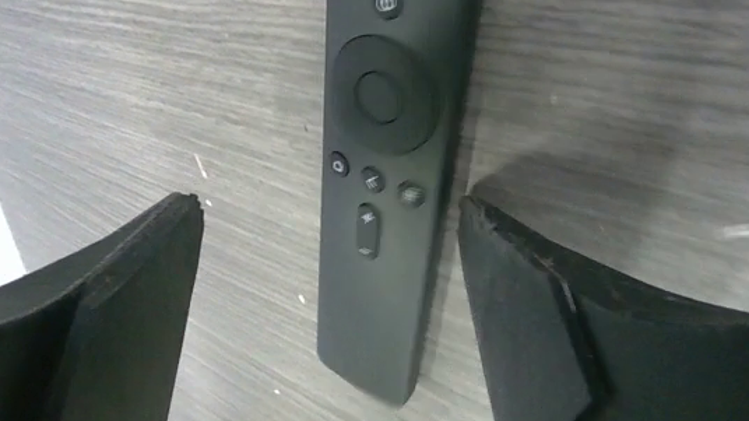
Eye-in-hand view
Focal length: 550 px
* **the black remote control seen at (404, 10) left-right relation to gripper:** right
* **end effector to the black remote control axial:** 2.3 centimetres
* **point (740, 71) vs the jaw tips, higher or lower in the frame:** higher
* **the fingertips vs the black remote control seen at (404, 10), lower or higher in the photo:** lower
